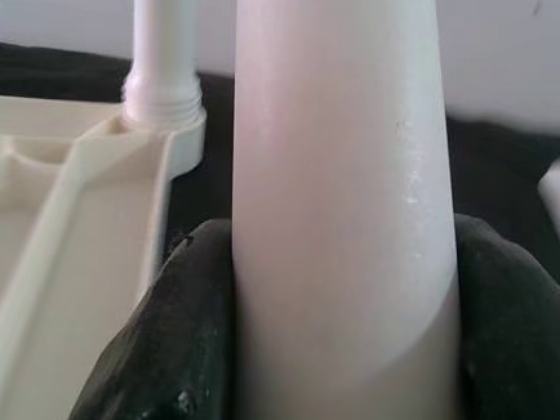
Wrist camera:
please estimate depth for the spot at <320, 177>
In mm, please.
In camera coordinates, the spot at <320, 177> has a depth of 68 mm.
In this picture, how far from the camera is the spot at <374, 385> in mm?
The spot at <374, 385> sits 65 mm from the camera.
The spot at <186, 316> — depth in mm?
Along the camera's viewing axis, the spot at <186, 316> is 64 mm out.
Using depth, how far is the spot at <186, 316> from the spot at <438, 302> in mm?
The estimated distance from the spot at <438, 302> to the spot at <186, 316> is 33 mm.
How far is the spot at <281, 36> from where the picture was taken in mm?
The spot at <281, 36> has a depth from the camera of 72 mm.
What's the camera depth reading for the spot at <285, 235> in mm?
The estimated depth of the spot at <285, 235> from the camera is 70 mm.
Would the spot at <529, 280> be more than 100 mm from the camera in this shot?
No.
